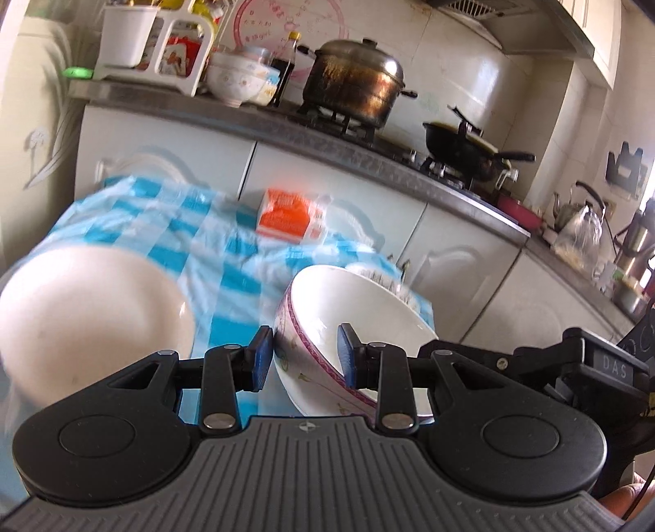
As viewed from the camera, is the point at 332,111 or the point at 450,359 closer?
the point at 450,359

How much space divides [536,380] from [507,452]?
0.199 feet

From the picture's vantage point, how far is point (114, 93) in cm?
42.9

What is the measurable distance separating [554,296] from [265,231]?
0.752 meters

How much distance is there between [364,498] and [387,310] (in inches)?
6.54

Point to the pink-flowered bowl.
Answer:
[324, 303]

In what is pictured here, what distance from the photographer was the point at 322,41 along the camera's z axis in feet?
2.810

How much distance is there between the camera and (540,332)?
0.633 meters

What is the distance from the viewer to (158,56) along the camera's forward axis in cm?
42.0

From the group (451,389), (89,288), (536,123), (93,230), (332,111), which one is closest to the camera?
(451,389)

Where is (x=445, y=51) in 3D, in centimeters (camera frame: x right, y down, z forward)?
(52.3, -80.9, 89.9)

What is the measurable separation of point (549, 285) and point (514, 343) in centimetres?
19.8

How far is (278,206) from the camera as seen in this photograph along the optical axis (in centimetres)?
53.5

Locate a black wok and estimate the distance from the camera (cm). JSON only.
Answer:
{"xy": [462, 147], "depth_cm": 74.7}

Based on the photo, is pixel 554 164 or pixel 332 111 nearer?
pixel 332 111

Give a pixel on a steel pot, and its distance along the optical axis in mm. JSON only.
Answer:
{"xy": [354, 88], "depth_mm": 648}

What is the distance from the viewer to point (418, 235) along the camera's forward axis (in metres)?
0.691

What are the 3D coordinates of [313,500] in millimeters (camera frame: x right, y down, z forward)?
(0, 40, 39)

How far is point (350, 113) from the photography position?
2.228 ft

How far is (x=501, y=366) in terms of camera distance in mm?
94
